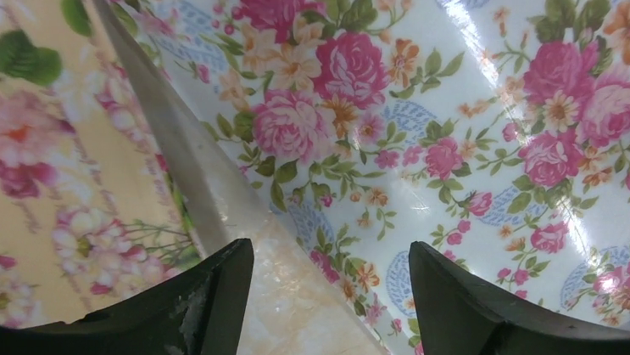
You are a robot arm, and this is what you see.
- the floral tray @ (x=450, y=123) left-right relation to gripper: Right.
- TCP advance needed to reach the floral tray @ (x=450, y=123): 47 millimetres.
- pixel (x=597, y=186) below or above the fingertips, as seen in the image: Above.
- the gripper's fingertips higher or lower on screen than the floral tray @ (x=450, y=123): Lower.
